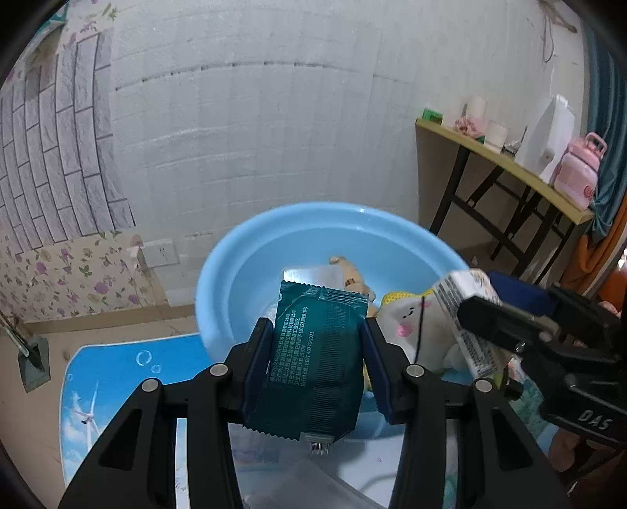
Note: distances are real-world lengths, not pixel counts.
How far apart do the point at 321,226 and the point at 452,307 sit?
0.653ft

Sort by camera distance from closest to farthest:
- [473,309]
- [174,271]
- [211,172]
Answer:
[473,309]
[211,172]
[174,271]

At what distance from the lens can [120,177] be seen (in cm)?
45.1

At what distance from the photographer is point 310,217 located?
0.279 metres

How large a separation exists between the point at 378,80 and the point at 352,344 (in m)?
0.707

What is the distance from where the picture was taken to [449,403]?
0.201 ft

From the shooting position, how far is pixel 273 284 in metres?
0.263

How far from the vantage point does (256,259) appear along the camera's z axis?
9.56 inches

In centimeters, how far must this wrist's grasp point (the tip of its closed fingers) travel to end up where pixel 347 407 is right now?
5.0

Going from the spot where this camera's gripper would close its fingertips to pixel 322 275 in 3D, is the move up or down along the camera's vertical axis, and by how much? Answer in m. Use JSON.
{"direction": "up", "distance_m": 0.023}

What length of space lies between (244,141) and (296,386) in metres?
0.596

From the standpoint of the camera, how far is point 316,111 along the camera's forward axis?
54.5cm

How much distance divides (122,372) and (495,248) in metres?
1.869

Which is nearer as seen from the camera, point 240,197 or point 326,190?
point 240,197

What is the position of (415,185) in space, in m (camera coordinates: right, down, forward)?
(0.385, -0.290, 0.827)

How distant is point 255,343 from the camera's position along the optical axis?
9.6cm

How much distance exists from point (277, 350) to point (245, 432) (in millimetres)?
115

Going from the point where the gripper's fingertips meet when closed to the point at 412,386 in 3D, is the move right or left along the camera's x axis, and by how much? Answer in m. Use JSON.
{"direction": "right", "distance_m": 0.034}

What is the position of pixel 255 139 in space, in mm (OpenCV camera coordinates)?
(-152, -313, 546)

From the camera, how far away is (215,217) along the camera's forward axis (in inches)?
25.58

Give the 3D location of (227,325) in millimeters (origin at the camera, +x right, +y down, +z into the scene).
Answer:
(-65, 47, 166)

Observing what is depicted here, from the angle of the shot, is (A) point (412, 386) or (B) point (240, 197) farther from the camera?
(B) point (240, 197)

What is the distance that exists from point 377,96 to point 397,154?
0.716 feet

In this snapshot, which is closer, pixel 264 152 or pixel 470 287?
pixel 470 287

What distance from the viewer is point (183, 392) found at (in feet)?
0.216

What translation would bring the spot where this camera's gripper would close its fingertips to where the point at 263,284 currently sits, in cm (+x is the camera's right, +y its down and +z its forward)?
(-5.5, -1.1, 12.0)

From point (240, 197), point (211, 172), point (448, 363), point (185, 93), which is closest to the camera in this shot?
point (448, 363)
